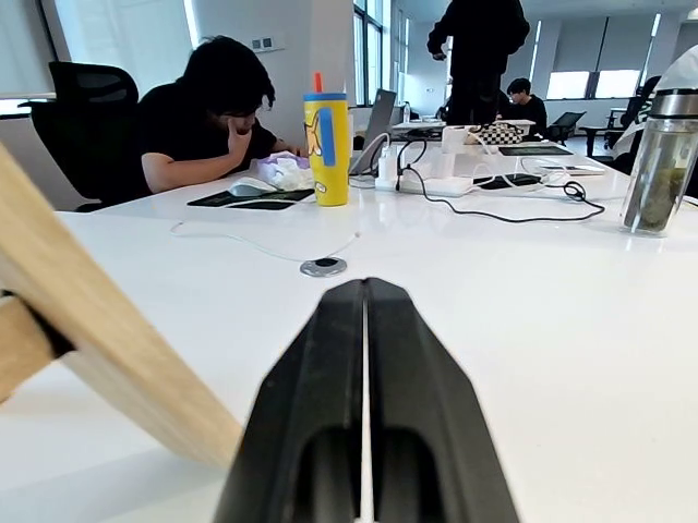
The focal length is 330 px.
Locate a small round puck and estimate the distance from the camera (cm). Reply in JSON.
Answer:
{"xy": [324, 266], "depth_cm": 40.0}

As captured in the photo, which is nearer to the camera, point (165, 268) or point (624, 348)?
point (624, 348)

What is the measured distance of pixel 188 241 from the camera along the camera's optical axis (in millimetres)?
509

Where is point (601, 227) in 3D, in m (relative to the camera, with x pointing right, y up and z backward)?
(0.370, 0.075, -0.497)

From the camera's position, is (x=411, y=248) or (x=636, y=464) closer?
(x=636, y=464)

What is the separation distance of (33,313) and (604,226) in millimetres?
630

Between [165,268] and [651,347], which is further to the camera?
[165,268]

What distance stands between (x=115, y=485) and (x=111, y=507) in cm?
1.2

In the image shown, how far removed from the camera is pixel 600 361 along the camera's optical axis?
0.768 feet

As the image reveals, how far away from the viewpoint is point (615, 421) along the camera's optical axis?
19.0 centimetres

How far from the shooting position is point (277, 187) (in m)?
0.818

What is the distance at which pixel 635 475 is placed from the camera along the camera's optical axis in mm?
161

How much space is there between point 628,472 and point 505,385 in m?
0.072

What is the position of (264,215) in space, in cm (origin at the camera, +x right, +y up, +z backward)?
(-17.2, 12.0, -63.5)

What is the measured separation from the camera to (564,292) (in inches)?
12.78

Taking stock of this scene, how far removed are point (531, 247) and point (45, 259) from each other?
1.538ft

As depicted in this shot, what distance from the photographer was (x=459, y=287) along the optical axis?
344 millimetres

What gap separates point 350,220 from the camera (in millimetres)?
582
